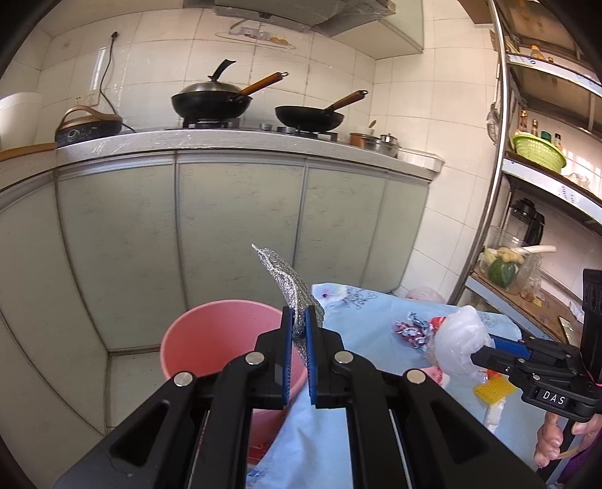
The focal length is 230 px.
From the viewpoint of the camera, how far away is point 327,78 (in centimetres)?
109.9

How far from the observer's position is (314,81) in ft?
3.53

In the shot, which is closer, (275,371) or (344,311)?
(275,371)

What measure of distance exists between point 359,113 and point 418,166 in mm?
654

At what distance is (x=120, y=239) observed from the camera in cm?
51.0

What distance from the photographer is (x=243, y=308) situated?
40.7cm

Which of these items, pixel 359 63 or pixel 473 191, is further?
pixel 359 63

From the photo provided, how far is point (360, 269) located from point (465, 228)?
581mm

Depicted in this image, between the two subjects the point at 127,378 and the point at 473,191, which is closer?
the point at 127,378

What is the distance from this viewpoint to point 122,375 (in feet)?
1.87

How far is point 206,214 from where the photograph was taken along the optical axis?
2.033 ft

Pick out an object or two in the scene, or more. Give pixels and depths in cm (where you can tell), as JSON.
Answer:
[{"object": "pink bucket", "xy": [218, 339], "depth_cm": 40.3}, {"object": "metal shelf rack", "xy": [526, 188]}]

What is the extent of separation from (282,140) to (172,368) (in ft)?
2.02

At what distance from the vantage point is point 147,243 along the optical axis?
56.2 cm

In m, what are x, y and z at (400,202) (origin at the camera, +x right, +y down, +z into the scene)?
(0.469, -0.248, 1.002)

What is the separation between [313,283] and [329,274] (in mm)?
78

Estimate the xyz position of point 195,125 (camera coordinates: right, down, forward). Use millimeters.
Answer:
(-389, -479, 696)

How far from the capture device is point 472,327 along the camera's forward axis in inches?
6.04
